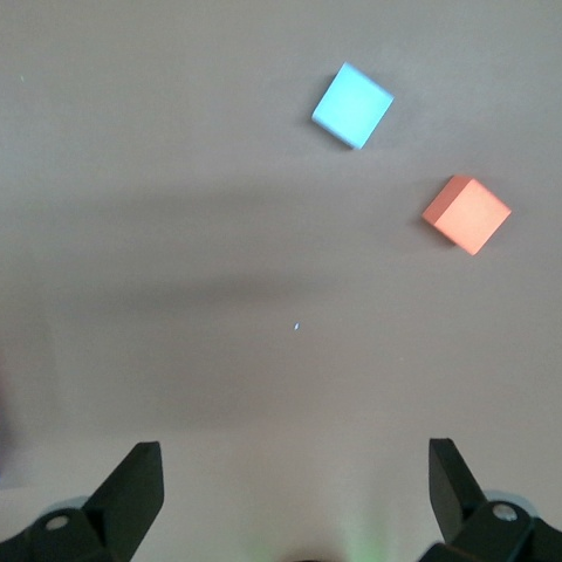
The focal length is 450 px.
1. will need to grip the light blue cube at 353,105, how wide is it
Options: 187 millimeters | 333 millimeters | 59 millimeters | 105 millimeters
59 millimeters
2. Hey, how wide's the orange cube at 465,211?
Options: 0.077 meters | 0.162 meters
0.077 meters
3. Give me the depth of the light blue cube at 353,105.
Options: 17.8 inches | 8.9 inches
17.8 inches
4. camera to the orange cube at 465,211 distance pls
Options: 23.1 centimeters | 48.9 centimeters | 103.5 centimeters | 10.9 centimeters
48.9 centimeters
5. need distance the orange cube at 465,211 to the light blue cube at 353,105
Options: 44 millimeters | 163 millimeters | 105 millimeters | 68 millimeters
163 millimeters
